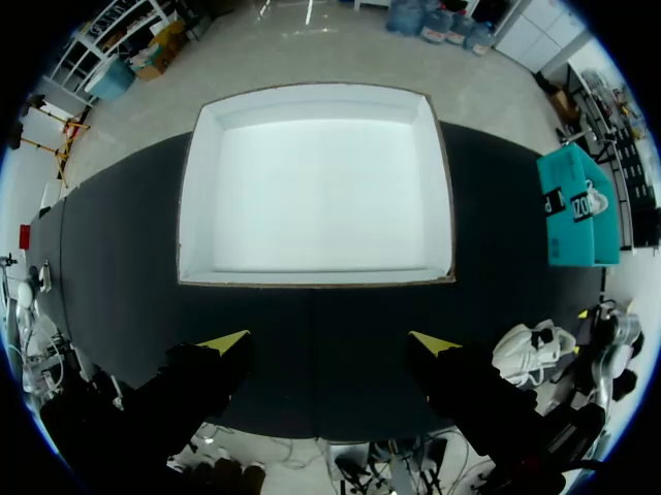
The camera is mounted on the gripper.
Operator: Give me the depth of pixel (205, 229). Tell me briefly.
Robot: Depth: 32.2cm.
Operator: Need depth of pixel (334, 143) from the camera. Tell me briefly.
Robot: 35.1cm.
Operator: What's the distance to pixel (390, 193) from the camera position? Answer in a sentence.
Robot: Its depth is about 35.0cm.
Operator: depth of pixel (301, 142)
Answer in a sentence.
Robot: The camera is 35.1cm from pixel (301, 142).
